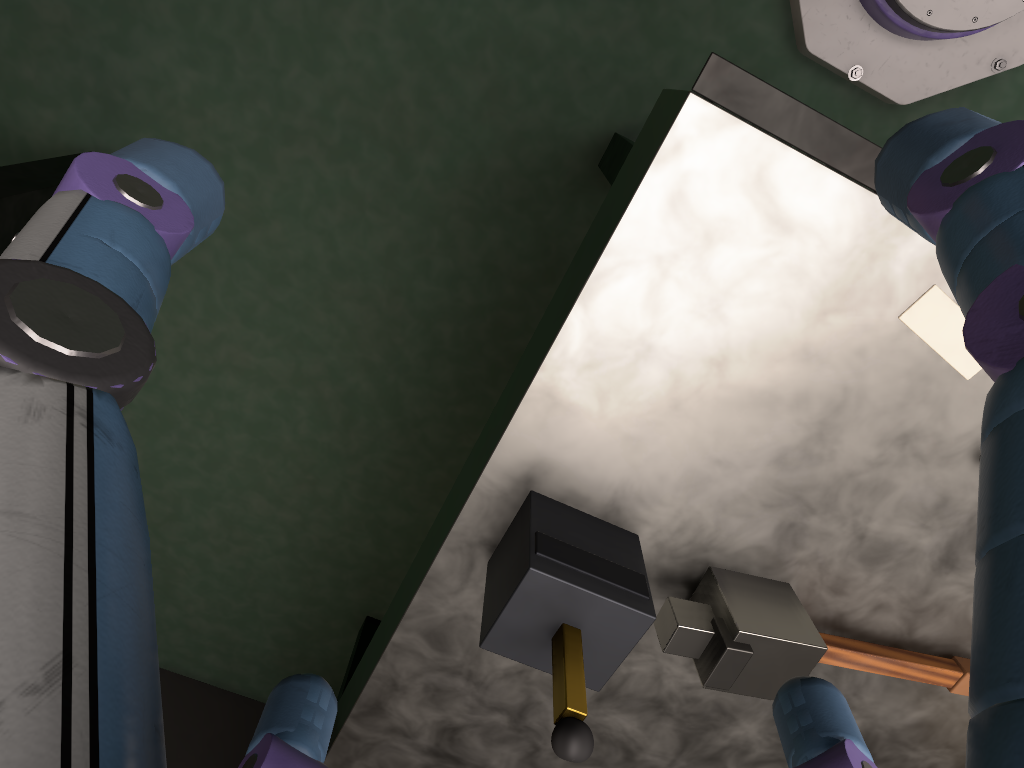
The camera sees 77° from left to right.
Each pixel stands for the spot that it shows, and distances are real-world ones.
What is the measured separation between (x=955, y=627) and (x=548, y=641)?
49.0 cm

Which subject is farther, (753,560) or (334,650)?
(334,650)

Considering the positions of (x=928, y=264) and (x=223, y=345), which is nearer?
(x=928, y=264)

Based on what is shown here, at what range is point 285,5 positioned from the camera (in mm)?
1181

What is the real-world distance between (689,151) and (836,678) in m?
0.646

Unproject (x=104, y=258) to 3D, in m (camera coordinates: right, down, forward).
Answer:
(-0.057, -0.018, 0.091)

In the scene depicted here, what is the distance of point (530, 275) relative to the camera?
1.380m

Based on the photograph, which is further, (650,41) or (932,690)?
(650,41)

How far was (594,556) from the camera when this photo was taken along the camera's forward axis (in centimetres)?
62.2

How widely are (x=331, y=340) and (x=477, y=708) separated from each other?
892mm

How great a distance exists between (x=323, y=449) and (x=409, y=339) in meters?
0.372

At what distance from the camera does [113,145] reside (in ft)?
4.254

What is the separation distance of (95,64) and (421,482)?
1.093m

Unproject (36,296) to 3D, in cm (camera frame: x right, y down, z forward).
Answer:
(-5.6, -1.0, 7.7)

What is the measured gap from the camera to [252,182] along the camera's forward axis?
1318 mm

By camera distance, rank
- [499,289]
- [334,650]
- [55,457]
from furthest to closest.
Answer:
[334,650]
[499,289]
[55,457]

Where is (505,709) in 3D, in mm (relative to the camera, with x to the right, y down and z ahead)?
(-8, 413, 823)

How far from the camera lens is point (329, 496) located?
5.394 ft

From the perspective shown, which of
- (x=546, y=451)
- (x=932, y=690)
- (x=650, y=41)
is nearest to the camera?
(x=546, y=451)

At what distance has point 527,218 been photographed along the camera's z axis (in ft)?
4.360

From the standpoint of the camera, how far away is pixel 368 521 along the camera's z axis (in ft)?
5.490

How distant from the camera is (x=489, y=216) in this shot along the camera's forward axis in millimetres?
1330

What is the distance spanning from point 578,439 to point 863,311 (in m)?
0.285
